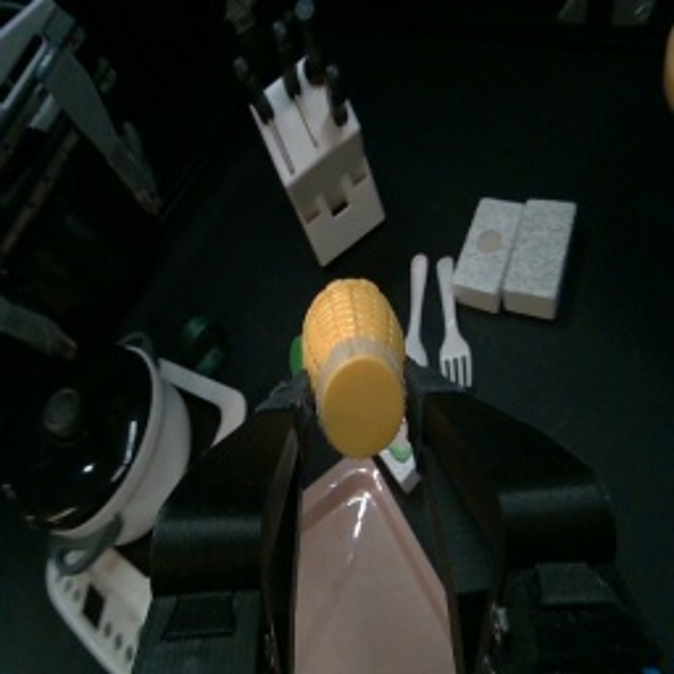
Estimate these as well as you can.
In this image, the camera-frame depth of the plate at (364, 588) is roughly 27.3 cm.
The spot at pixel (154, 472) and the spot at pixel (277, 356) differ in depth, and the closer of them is the spot at pixel (154, 472).
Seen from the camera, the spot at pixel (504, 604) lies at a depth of 7.5 cm.
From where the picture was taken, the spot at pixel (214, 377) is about 40.9 cm away.
